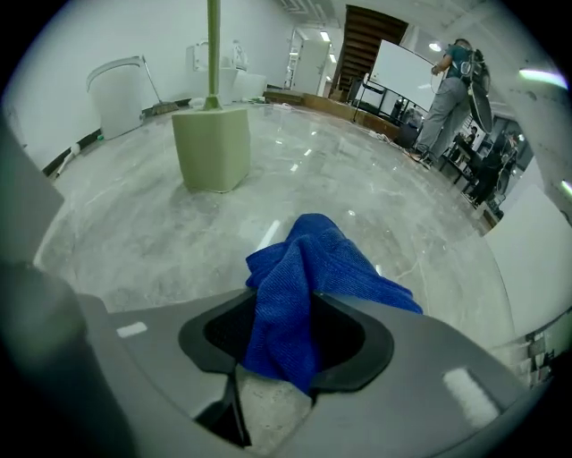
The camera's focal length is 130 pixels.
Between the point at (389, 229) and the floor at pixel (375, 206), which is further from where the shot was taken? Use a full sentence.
Depth comparison of the floor at pixel (375, 206) and the point at (389, 229): the farther is the floor at pixel (375, 206).
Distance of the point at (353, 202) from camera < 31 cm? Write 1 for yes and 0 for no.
1
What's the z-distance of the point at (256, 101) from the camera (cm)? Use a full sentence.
From where the picture was taken, the point at (256, 101) is about 136.5 cm away.
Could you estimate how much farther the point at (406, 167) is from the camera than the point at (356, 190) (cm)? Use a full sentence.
Depth-wise, the point at (406, 167) exceeds the point at (356, 190) by 31.2 cm.
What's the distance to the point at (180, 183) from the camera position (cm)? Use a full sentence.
The point at (180, 183) lies at roughly 19.3 cm from the camera.
